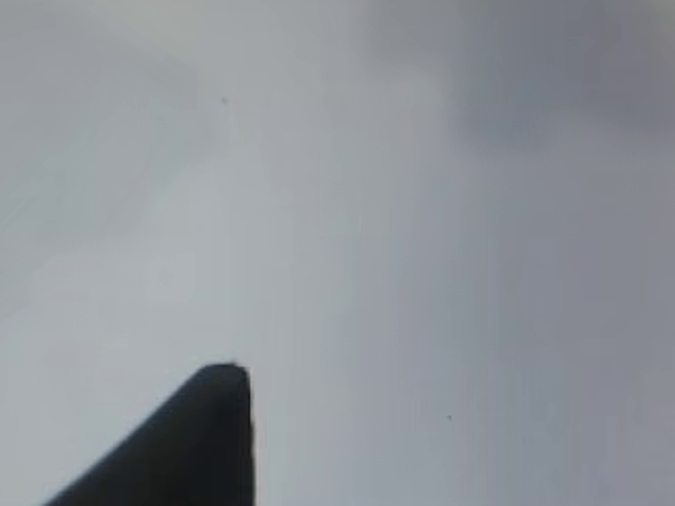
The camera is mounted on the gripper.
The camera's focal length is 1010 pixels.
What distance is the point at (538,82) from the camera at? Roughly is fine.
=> 25 cm.
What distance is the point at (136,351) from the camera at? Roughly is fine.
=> 25 cm.
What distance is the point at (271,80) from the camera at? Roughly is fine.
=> 25 cm.
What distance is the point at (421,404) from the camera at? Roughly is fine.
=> 25 cm.
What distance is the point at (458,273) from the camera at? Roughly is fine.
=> 25 cm.
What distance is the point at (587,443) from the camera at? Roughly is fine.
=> 26 cm.
